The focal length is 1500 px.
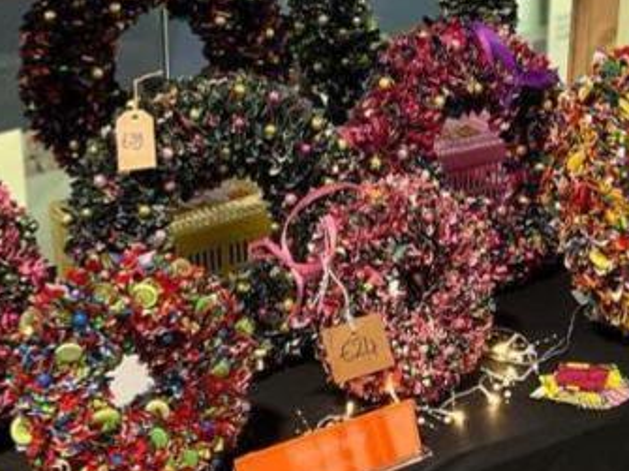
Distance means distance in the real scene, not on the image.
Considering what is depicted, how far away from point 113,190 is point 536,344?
1.93 feet

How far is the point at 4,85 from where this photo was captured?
2714 mm

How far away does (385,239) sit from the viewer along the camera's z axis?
1783 millimetres

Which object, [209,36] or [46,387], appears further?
[209,36]

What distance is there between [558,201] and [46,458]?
30.1 inches

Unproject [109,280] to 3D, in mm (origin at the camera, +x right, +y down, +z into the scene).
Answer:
(-211, 46, 1578)

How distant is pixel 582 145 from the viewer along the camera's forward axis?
6.34 feet

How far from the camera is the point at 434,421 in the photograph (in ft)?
5.91

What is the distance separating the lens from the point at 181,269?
162 cm

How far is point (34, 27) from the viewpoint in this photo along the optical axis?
6.70 feet

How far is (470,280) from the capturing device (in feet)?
6.03

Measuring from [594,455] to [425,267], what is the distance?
0.30 meters

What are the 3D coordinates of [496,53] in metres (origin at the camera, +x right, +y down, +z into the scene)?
(0.25, -0.25, 2.06)

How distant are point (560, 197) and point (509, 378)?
254 mm

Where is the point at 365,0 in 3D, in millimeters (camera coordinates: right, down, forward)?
(77, -355, 2247)

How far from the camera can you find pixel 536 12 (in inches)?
141

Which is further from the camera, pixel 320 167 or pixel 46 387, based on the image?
pixel 320 167

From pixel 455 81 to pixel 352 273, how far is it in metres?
0.39

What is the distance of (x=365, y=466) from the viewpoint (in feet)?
5.51

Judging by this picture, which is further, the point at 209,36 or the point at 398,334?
the point at 209,36

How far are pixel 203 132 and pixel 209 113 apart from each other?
0.08 ft
